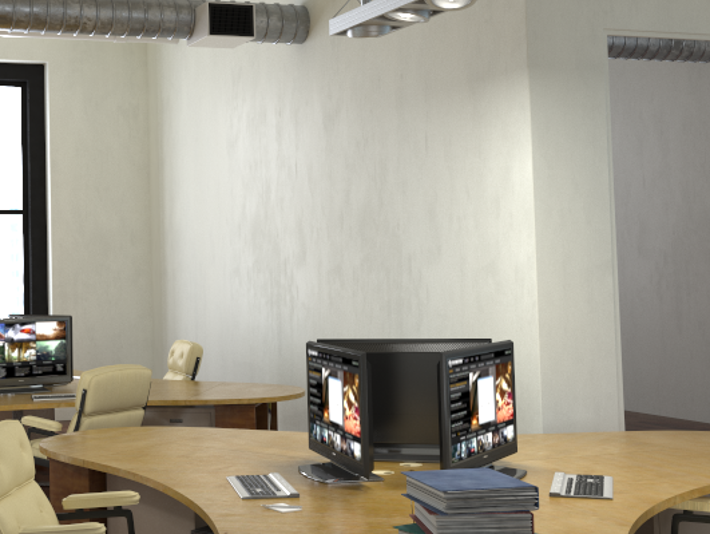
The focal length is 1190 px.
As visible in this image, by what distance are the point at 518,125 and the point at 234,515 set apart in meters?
3.66

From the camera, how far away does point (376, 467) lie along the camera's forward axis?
544 centimetres

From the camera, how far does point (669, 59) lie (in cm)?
1152

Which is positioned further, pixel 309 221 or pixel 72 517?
pixel 309 221

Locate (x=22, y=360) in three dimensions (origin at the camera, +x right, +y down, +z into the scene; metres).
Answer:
(-2.47, 0.71, 8.63)

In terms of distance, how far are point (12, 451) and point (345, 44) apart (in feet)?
17.0

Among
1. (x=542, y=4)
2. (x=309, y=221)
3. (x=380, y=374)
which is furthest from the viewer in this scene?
(x=309, y=221)

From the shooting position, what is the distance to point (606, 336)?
740 cm

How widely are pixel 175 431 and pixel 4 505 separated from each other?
2043 millimetres

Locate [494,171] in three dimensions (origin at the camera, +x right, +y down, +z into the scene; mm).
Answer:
(830, -586, 7490)

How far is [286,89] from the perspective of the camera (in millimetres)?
10028

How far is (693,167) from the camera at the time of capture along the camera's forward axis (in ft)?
41.5

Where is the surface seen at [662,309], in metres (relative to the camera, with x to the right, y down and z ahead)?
(3.13, 0.43, 13.11)

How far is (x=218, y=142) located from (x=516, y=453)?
6237 mm

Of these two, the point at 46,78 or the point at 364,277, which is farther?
the point at 46,78

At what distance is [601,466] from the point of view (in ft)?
18.1

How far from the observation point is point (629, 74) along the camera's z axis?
13.4 m

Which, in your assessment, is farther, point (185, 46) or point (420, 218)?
point (185, 46)

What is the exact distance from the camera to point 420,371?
5.66m

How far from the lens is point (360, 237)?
354 inches

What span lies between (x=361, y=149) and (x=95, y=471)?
12.5 feet

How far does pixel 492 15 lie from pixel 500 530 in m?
4.39

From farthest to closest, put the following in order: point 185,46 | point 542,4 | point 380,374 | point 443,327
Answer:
point 185,46
point 443,327
point 542,4
point 380,374
